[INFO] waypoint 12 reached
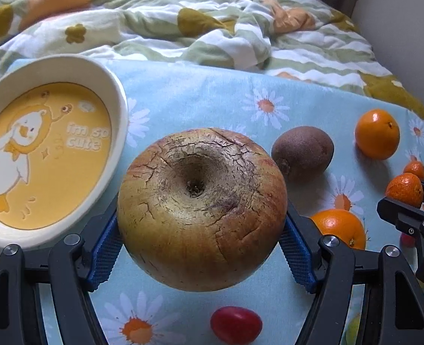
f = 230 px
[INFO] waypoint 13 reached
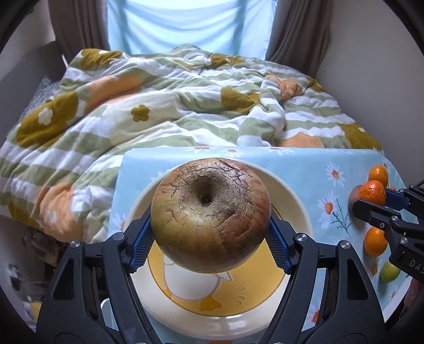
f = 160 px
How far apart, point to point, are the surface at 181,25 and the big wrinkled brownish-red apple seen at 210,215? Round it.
The distance is about 138 cm.

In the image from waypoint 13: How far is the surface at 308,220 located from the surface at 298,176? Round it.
Roughly 9 cm.

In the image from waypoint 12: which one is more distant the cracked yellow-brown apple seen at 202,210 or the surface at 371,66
Looks like the surface at 371,66.

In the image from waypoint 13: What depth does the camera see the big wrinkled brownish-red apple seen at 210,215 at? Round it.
The depth is 7 cm.

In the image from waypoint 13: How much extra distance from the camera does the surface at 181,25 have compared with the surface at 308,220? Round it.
The gap is 76 cm.

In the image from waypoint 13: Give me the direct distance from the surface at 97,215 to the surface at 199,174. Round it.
That's roughly 39 cm.

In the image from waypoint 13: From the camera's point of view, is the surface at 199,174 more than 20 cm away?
no

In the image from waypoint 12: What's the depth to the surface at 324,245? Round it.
I'd estimate 8 cm.

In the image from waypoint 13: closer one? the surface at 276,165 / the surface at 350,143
It's the surface at 276,165.

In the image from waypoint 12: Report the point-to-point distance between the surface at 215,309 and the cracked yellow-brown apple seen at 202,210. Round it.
Straight line: 12 cm.

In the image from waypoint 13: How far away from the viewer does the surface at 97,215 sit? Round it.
Estimated at 32 cm.

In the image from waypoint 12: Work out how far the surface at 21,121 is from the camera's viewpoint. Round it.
18 cm, roughly.

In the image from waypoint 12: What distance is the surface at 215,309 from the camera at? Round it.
Depth: 15 cm.

